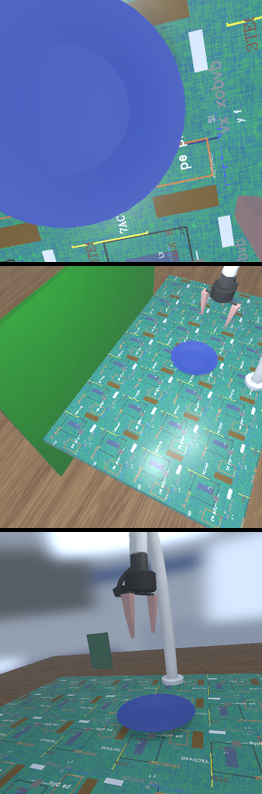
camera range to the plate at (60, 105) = 35.0 cm
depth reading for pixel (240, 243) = 41.1 cm
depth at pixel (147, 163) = 36.0 cm
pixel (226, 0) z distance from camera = 34.1 cm
